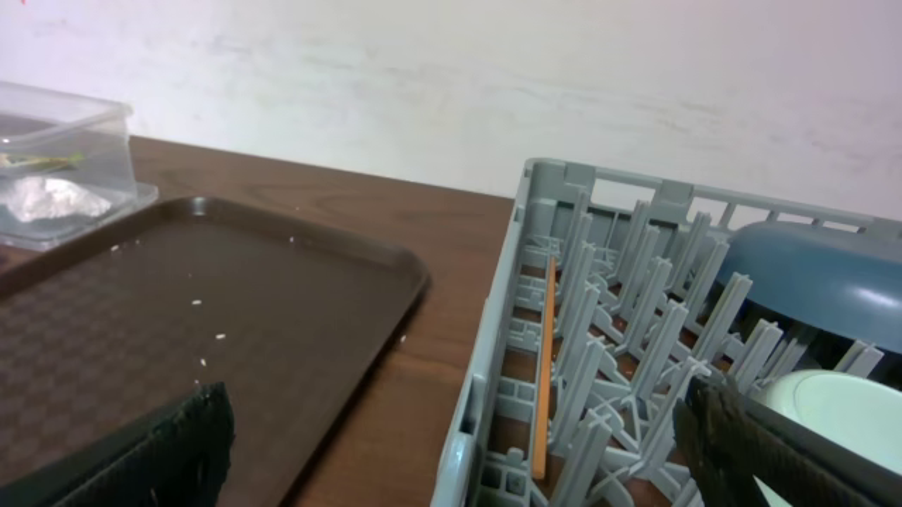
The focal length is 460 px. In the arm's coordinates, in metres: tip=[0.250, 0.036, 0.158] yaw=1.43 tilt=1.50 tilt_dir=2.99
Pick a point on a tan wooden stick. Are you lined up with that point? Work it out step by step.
Tan wooden stick: pixel (544, 368)
Spot straight below the gripper: below the picture
Offset right in the picture ≈ 0.079 m
Offset up in the picture ≈ 0.172 m
Picture right, in the arm's axes = (cos(yaw), sin(yaw)) = (cos(1.43), sin(1.43)) = (0.140, 0.990)
Picture up, in the arm's axes = (-sin(yaw), cos(yaw)) = (-0.990, 0.140)
Move = offset right × picture right + offset up × picture up = 0.079 × (0.140, 0.990) + 0.172 × (-0.990, 0.140) = (-0.159, 0.102) m
New position = tip + move = (0.250, 0.036) + (-0.159, 0.102) = (0.091, 0.138) m
Distance to move = √((-0.159)² + 0.102²) = 0.189 m
Lined up (within 0.02 m)? 0.189 ≥ 0.02, so no
